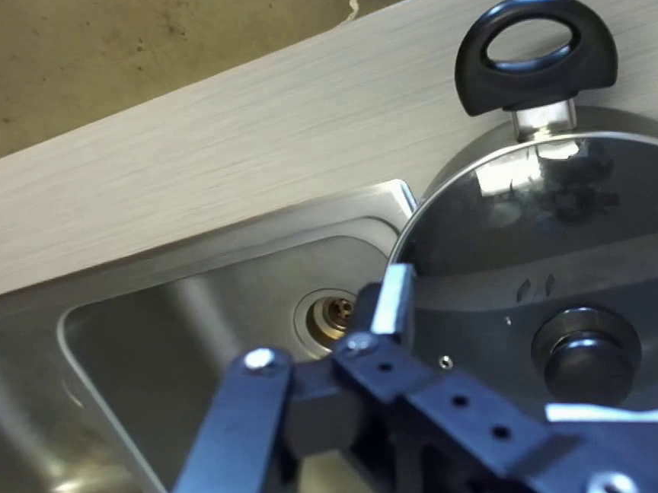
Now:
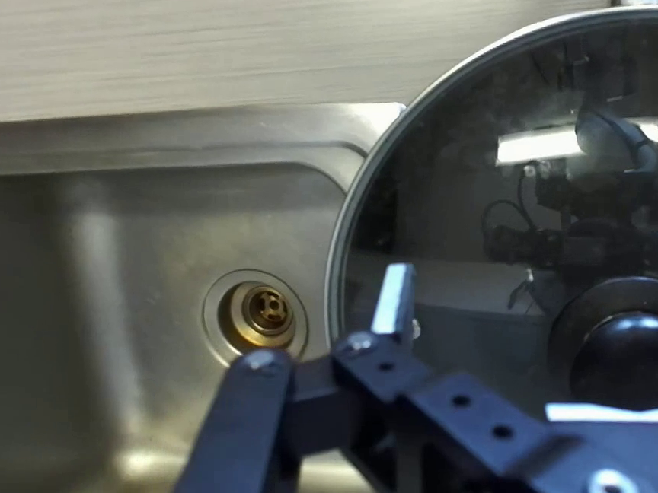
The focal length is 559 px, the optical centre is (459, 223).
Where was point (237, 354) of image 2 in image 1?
[331, 351]
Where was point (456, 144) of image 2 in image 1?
[441, 248]
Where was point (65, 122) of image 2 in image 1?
[162, 248]
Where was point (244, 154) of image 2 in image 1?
[296, 240]
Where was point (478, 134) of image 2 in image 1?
[453, 238]
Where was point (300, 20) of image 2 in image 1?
[304, 138]
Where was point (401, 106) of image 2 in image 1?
[398, 181]
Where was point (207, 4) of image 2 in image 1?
[233, 143]
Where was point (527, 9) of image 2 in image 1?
hidden
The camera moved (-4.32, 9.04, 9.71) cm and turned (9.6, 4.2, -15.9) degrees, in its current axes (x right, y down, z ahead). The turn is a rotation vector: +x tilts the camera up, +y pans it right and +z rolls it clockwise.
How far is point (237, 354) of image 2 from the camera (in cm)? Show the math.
In image 1: (331, 351)
Lens distortion: small
Without the rotation = (331, 351) rotated by (-9.6, -4.2, 15.9) degrees = (234, 407)
Parallax in y = 407 - 354 = 53 px
Pixels from centre = 407 - 223 = 184 px
Depth = (focal length × move down - pixels from centre × move ahead) / parallax = (559 × 9.04 - 184 × 9.71) / 53 = (5053.36 - 1786.64) / 53 = 3266.72 / 53 = 61.6 cm
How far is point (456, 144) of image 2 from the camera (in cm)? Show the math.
In image 1: (441, 248)
Lens distortion: small
Without the rotation = (441, 248) rotated by (-9.6, -4.2, 15.9) degrees = (380, 331)
Parallax in y = 331 - 144 = 187 px
Pixels from centre = 331 - 223 = 108 px
Depth = (focal length × move down - pixels from centre × move ahead) / parallax = (559 × 9.04 - 108 × 9.71) / 187 = (5053.36 - 1048.68) / 187 = 4004.68 / 187 = 21.4 cm
